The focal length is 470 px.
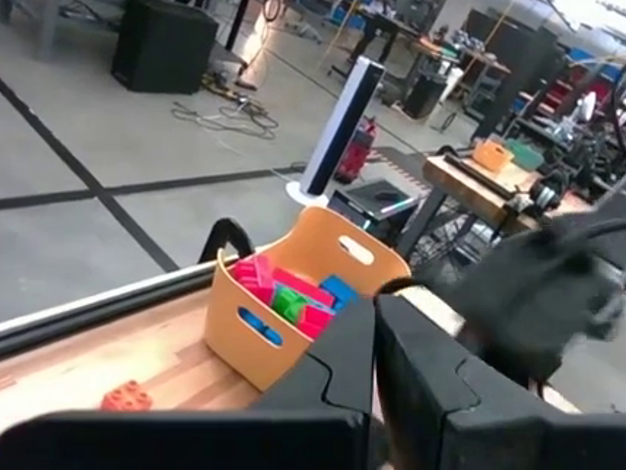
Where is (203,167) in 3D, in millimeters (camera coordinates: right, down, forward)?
(-643, -401, 2819)

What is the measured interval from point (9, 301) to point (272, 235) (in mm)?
1251

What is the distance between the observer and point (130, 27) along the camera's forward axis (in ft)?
10.29

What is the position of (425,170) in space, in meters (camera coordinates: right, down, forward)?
(0.422, -0.243, 1.757)

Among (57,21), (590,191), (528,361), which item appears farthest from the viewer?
(57,21)

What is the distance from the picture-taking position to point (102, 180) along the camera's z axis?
7.528ft

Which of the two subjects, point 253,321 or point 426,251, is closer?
point 253,321

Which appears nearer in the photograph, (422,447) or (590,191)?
(422,447)

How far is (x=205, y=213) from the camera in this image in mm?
2427

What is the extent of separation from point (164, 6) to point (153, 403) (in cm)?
319.6

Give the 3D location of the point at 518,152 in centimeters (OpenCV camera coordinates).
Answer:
(105.6, -42.3, 237.6)

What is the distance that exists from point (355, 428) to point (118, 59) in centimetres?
371.1

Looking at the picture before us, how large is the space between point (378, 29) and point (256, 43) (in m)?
1.32

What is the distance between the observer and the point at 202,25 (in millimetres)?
3285

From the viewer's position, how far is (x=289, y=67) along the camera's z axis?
539.4 cm

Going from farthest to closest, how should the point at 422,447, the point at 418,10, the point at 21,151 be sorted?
the point at 418,10
the point at 21,151
the point at 422,447

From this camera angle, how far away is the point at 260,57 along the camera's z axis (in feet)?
15.83

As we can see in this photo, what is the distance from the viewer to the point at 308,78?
17.588 feet

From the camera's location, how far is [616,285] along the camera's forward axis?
284mm

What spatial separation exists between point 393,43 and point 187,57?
244.9 centimetres

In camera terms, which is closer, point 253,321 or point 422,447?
point 422,447

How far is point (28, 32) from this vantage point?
11.158ft

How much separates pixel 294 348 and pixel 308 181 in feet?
8.38
